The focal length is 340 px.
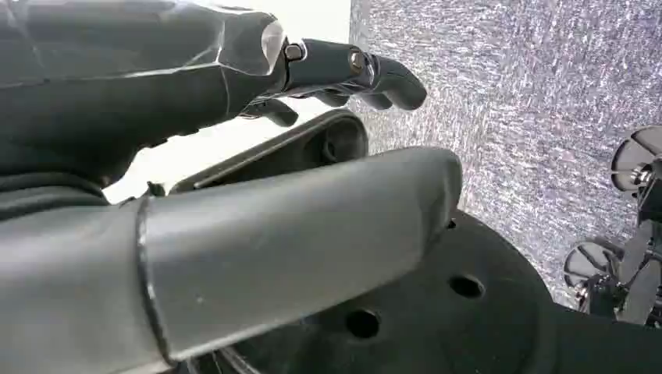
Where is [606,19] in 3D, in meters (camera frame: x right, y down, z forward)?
(0.369, -0.232, 0.452)

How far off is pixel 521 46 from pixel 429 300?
61.5 centimetres

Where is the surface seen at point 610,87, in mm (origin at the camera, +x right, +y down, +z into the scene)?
(381, -141, 460)

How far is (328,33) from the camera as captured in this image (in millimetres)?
1001

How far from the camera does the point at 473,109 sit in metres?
0.667

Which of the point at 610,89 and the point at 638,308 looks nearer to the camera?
the point at 638,308

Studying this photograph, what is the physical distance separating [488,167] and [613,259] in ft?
0.833

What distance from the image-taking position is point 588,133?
0.493 meters

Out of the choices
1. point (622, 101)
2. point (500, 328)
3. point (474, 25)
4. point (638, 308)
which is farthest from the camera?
point (474, 25)

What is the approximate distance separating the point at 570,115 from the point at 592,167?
0.279 feet

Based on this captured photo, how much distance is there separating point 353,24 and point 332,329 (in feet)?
3.384

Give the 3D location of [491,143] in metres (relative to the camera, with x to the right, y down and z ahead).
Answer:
(0.299, -0.087, 0.645)

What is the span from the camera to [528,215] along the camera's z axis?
60.1 cm

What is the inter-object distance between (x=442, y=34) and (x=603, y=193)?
0.428 metres

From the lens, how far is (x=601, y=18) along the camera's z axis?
0.457 metres

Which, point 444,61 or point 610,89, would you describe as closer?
point 610,89

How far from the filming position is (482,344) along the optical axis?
0.261 ft

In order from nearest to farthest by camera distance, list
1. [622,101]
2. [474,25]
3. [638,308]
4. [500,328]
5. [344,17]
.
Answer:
[500,328] → [638,308] → [622,101] → [474,25] → [344,17]

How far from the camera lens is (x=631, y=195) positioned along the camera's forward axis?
0.459 m

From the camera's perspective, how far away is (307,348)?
77 millimetres

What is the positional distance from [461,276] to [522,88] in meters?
0.587

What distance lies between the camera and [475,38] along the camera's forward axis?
0.633m

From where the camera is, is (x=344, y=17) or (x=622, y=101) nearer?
(x=622, y=101)
